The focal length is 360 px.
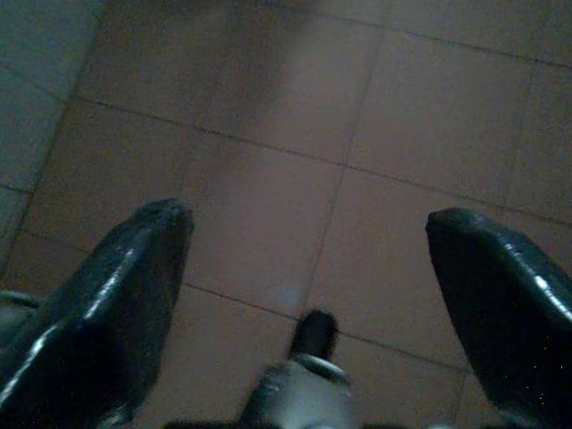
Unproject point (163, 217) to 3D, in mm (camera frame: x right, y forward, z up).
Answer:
(-28, 82, -2)

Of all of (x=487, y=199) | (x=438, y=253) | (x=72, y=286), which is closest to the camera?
(x=72, y=286)

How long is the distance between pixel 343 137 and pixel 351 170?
70 millimetres

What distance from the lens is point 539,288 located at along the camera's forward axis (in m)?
0.062

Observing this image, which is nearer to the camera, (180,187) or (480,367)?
(480,367)

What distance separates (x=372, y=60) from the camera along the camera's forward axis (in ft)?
2.465

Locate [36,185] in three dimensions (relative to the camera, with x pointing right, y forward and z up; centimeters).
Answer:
(-52.1, 75.6, 5.3)

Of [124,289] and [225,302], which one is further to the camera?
[225,302]

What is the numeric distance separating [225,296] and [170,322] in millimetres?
621

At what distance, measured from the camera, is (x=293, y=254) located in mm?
687

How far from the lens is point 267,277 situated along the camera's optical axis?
67.0cm

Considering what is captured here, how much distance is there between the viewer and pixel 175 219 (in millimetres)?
86

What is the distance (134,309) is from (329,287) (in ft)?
2.005

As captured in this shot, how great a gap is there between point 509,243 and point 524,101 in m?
0.825

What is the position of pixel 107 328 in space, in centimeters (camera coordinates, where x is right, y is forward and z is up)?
(-2.9, 6.0, -2.0)

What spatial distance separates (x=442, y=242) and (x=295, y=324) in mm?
635

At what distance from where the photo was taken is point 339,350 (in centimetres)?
63.9

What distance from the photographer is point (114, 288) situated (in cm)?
6.2

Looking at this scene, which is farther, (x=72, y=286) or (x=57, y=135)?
(x=57, y=135)

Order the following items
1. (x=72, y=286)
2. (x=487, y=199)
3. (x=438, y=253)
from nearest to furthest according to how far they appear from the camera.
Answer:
1. (x=72, y=286)
2. (x=438, y=253)
3. (x=487, y=199)

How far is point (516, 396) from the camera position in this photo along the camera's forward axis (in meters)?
0.067

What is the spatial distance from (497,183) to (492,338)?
0.724m

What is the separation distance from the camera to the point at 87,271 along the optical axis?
65 millimetres
